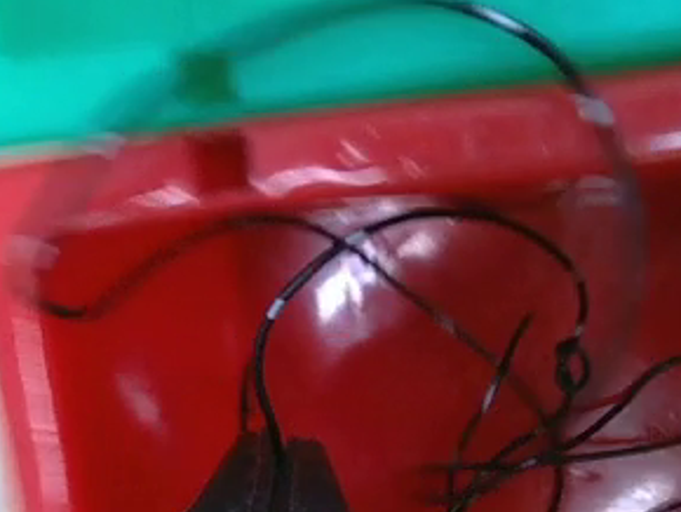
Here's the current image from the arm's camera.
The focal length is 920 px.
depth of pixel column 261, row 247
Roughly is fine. 0.18 m
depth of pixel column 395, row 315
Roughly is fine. 0.18 m
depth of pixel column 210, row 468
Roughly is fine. 0.16 m
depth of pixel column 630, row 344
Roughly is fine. 0.17 m
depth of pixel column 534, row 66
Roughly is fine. 0.10 m
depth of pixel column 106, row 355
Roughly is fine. 0.13 m
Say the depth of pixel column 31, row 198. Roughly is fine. 0.11 m
